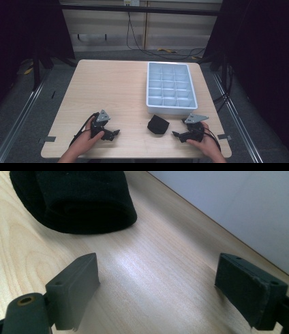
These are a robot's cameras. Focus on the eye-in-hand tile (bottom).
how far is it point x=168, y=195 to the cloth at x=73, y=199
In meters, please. 0.089
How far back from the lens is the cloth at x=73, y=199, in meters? 0.086
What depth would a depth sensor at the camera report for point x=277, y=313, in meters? 0.059
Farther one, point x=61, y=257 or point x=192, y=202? point x=192, y=202
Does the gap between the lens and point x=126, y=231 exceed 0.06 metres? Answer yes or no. Yes
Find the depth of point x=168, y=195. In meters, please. 0.143
